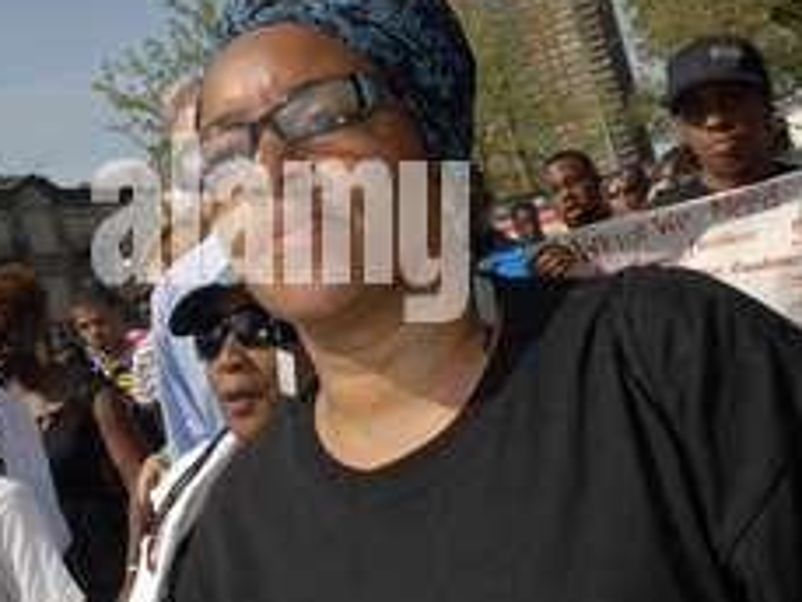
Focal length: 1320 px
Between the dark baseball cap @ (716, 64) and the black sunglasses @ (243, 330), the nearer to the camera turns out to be the black sunglasses.
